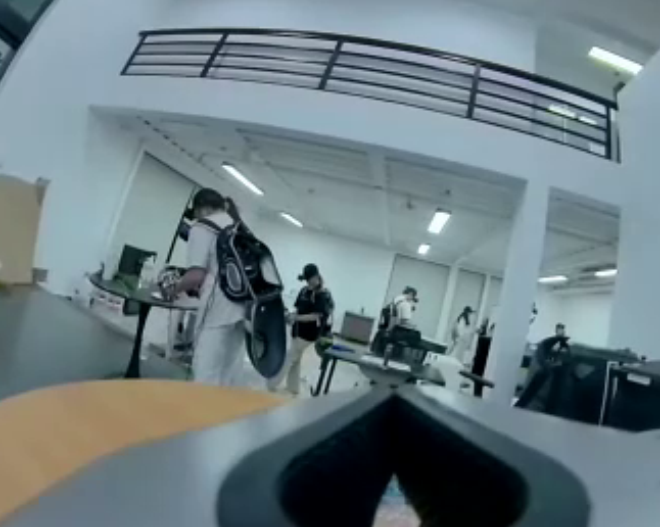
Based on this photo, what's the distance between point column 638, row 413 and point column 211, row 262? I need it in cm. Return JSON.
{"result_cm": 205.0}
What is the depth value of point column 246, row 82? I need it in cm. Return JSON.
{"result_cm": 277.3}
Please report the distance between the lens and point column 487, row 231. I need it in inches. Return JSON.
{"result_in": 164.0}
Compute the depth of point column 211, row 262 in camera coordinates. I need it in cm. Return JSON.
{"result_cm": 162.7}
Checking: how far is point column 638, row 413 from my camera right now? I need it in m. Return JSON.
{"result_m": 0.758}
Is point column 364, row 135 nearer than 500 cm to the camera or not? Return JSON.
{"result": true}
